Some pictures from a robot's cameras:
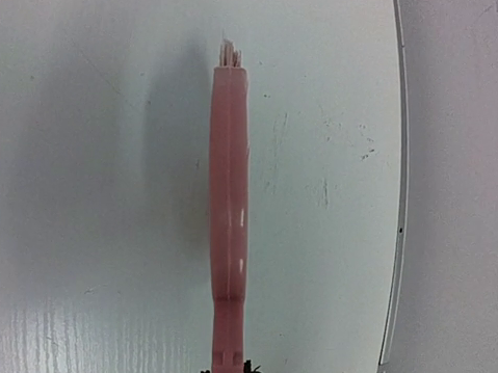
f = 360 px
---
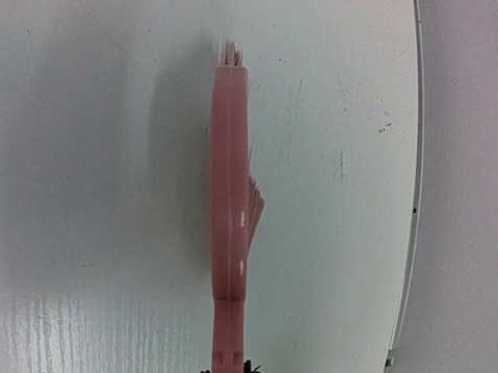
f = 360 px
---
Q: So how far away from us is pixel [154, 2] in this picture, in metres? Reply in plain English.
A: Approximately 0.178 m.
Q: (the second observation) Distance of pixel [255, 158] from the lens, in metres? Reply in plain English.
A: About 0.209 m.
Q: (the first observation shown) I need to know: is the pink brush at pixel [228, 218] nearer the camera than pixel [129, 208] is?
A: Yes.
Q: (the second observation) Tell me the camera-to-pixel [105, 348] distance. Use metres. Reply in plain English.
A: The depth is 0.165 m.
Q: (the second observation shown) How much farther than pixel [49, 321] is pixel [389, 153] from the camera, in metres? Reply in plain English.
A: Close to 0.118 m.
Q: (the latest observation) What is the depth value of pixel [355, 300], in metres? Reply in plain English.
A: Close to 0.255 m.
